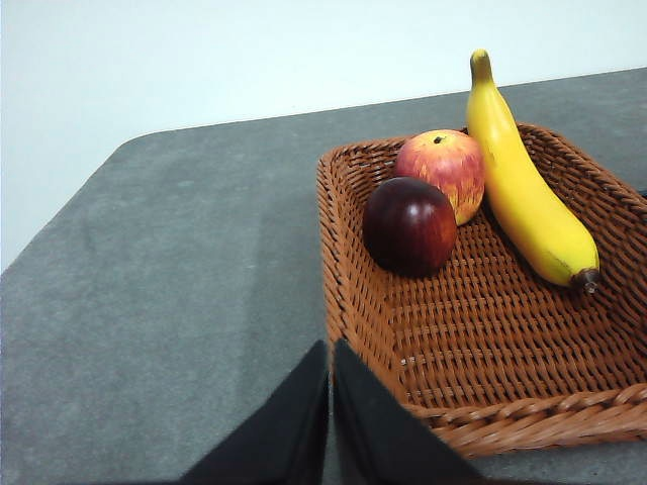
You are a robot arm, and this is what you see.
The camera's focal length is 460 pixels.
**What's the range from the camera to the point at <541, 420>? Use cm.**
17.3 centimeters

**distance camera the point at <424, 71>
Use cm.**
68.4 centimeters

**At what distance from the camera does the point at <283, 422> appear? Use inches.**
3.2 inches

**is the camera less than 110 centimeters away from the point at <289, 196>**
Yes

